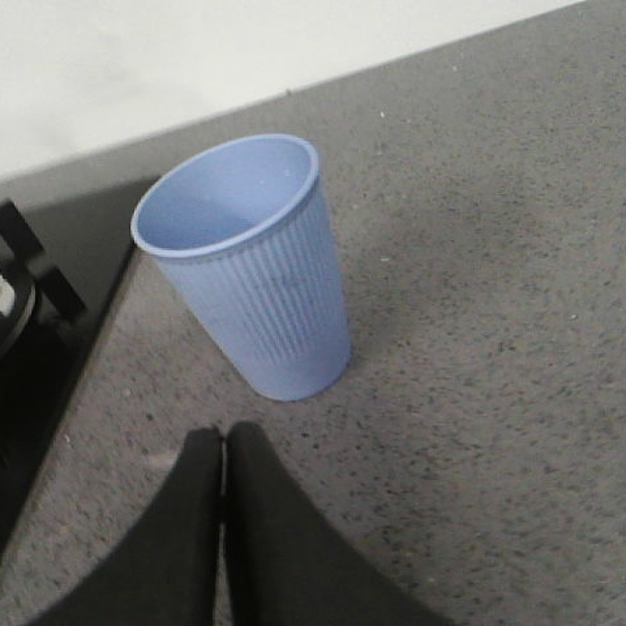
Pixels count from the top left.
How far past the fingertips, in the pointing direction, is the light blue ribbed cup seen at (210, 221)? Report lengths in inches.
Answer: 8 inches.
